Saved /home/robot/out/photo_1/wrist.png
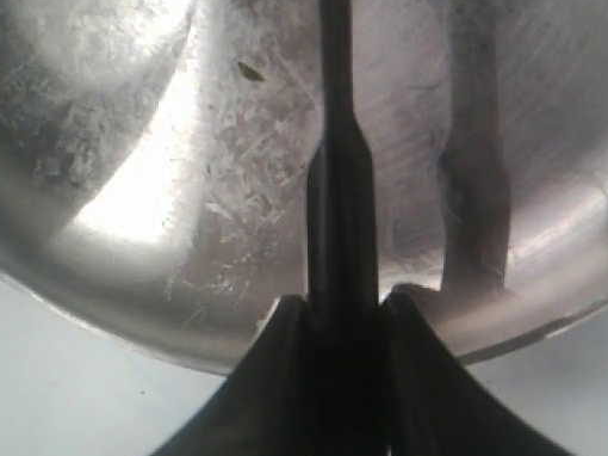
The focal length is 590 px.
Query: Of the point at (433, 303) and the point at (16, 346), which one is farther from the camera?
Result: Probably the point at (16, 346).
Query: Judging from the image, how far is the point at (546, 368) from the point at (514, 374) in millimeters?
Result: I get 8 millimetres.
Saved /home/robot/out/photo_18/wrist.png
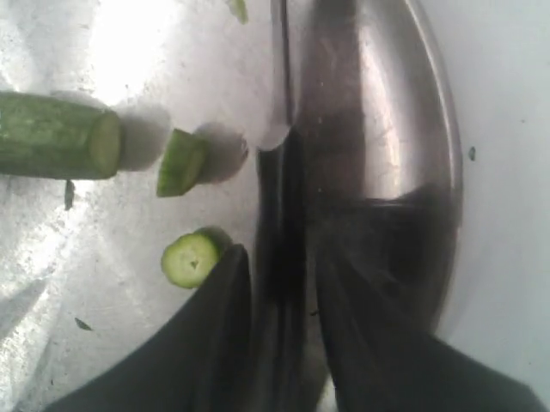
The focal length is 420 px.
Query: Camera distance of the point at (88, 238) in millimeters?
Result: 155 millimetres from the camera.
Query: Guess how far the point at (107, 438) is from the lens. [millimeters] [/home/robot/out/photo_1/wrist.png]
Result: The camera is 200 millimetres from the point at (107, 438).
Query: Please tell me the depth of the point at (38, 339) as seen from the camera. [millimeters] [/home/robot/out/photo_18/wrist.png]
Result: 159 millimetres from the camera.
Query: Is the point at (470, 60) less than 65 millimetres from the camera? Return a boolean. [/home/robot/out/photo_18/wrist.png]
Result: False
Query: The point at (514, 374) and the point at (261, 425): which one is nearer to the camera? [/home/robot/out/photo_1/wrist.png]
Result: The point at (261, 425) is nearer.
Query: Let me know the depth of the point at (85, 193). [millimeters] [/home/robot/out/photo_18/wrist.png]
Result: Looks like 155 millimetres.
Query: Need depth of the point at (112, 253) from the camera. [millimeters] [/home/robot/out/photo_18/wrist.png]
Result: 154 millimetres, roughly.
